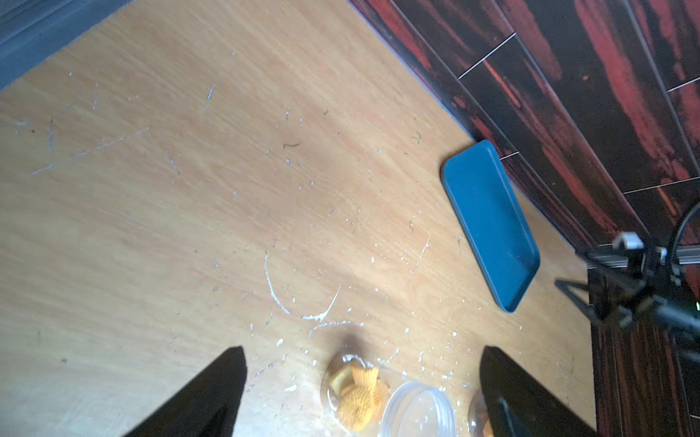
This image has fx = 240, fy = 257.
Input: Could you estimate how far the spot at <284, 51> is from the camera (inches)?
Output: 13.1in
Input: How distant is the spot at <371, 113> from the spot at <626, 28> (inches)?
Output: 14.7in
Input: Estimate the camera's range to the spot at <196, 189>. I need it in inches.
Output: 9.7in
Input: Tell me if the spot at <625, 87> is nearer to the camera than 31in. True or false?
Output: True
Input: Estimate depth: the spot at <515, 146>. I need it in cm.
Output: 55.6cm
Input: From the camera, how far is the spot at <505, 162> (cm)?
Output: 59.8cm
